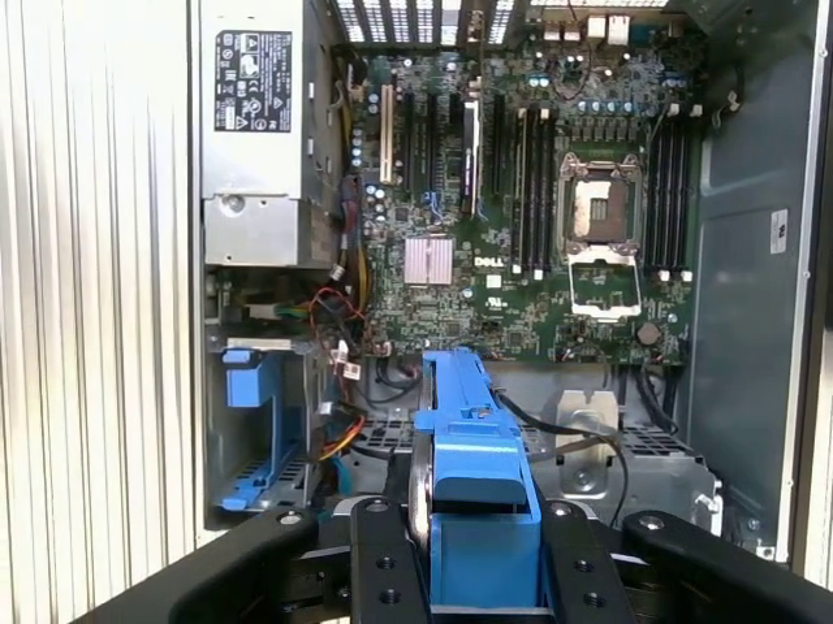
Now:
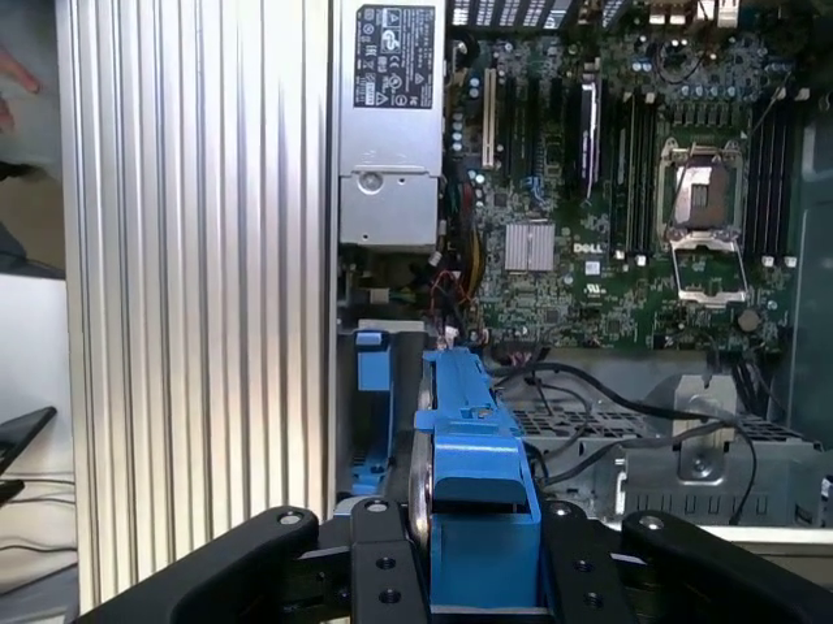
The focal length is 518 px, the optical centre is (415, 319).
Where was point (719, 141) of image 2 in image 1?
[618, 155]
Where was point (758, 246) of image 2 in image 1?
[657, 260]
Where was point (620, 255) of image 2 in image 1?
[516, 269]
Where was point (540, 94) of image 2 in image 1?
[439, 109]
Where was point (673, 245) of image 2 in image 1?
[571, 259]
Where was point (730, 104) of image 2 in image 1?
[629, 119]
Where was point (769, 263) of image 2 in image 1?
[665, 277]
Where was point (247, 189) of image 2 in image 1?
[158, 203]
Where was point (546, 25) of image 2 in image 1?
[442, 41]
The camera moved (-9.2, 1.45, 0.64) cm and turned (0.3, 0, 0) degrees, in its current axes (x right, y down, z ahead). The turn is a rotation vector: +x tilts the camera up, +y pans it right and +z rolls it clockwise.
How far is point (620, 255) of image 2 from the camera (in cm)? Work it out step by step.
In image 1: (516, 269)
Lens distortion: small
With the camera's turn undone = (516, 269) rotated by (-0.3, 0, 0) degrees = (516, 272)
Disparity in x = 516 - 620 = -104 px
Pixels from centre = 516 - 415 = 101 px
Depth = (focal length · move right - pixels from centre · move ahead) / disparity = (518 · (-9.2) - 101 · 0.64) / (-104) = (-4765.6 - 64.64) / (-104) = -4830.24 / (-104) = 46.4 cm
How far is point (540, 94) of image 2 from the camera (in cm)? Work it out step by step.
In image 1: (439, 109)
Lens distortion: small
With the camera's turn undone = (439, 109) rotated by (-0.3, 0, 0) degrees = (439, 112)
Disparity in x = 439 - 540 = -101 px
Pixels from centre = 439 - 415 = 24 px
Depth = (focal length · move right - pixels from centre · move ahead) / disparity = (518 · (-9.2) - 24 · 0.64) / (-101) = (-4765.6 - 15.36) / (-101) = -4780.96 / (-101) = 47.3 cm
